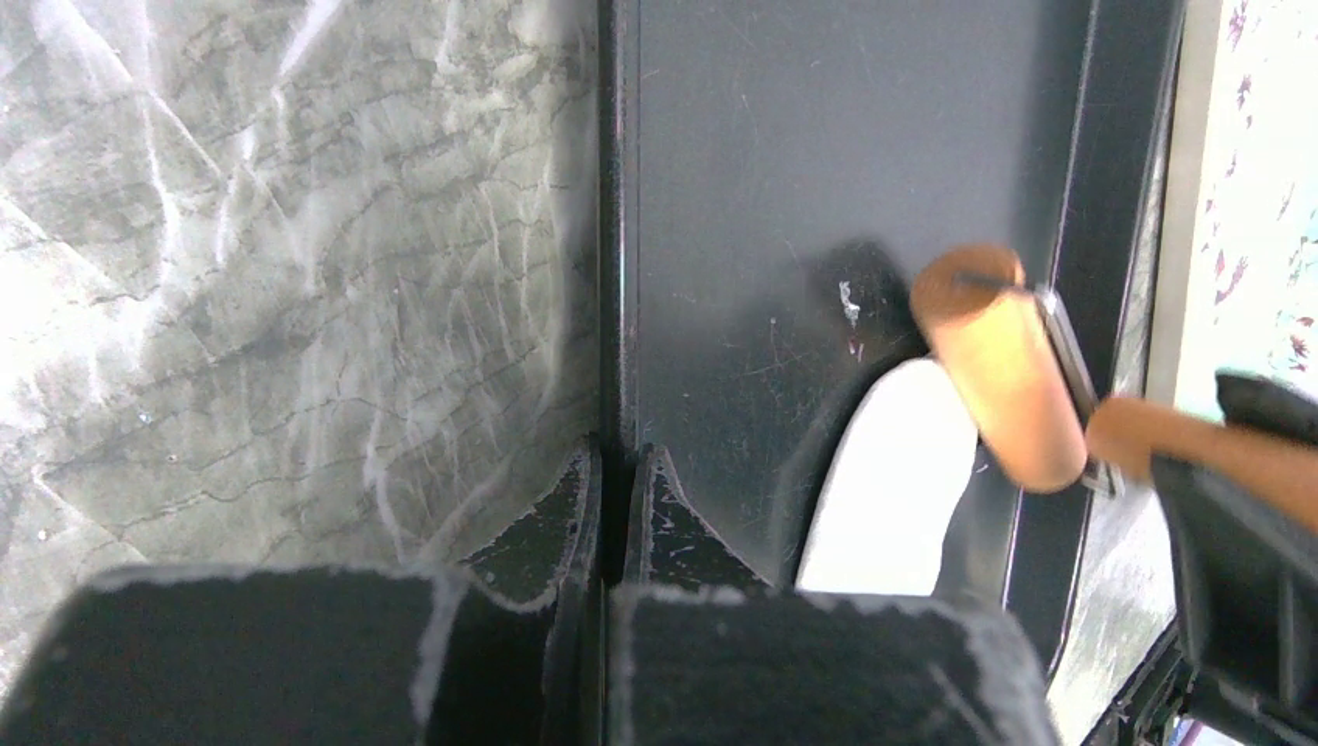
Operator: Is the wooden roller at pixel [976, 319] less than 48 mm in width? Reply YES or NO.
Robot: YES
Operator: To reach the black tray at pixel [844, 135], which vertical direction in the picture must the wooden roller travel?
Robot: up
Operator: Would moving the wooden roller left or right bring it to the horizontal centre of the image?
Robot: left
